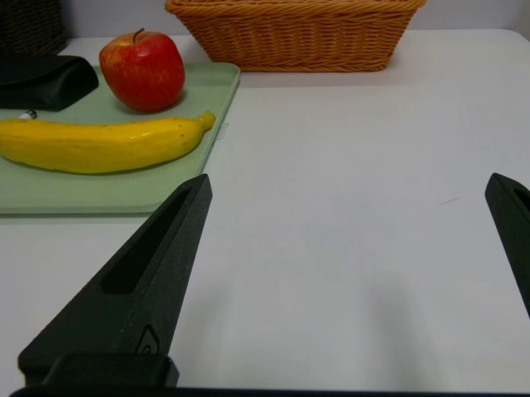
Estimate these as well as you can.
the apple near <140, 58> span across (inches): 3.0
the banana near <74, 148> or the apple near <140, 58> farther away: apple
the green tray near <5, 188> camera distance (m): 0.297
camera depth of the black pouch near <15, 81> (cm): 37.9
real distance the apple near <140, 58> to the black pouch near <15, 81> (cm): 16.0
